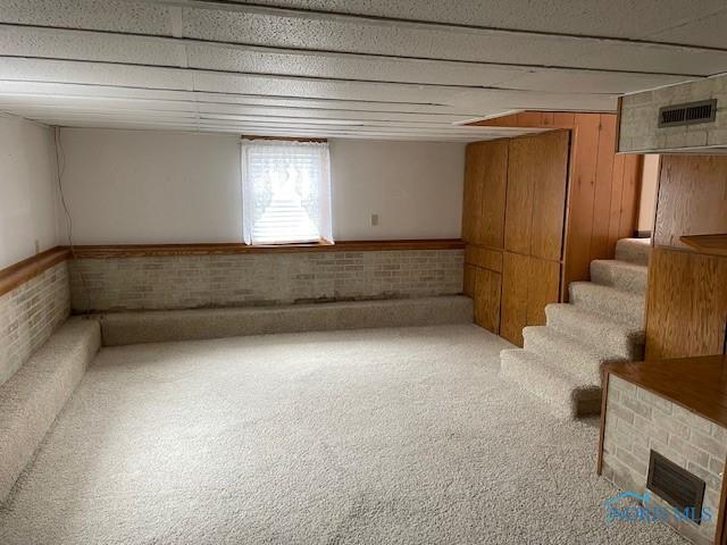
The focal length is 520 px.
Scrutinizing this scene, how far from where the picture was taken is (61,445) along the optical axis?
119 inches

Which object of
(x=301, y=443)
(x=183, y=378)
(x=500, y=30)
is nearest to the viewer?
(x=500, y=30)

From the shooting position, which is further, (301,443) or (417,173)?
(417,173)

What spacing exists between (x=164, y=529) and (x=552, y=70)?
259 cm

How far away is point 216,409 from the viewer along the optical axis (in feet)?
11.7

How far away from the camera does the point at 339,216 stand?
5.76 meters

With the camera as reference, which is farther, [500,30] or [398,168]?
[398,168]

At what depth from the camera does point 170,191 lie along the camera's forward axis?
5234 mm

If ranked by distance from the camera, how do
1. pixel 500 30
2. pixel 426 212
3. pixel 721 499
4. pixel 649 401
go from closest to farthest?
pixel 500 30
pixel 721 499
pixel 649 401
pixel 426 212

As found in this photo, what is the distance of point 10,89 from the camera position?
271cm

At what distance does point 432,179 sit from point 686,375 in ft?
12.6

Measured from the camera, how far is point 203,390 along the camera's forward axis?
3.92 m

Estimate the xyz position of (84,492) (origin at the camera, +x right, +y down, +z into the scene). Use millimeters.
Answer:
(-1383, 1090, 2576)

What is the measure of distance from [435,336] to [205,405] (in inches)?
101

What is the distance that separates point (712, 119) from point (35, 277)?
4465 mm

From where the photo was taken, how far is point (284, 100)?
2.98 m

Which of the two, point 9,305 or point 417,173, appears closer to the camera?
point 9,305

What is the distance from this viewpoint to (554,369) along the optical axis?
3.75 m

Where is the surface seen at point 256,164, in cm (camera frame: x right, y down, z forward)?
(-111, -112, 538)

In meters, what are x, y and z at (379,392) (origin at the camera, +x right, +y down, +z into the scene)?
(0.12, 0.90, 3.89)

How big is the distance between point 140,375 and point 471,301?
351 cm

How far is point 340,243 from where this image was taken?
5734mm

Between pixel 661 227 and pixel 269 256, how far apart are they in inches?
144
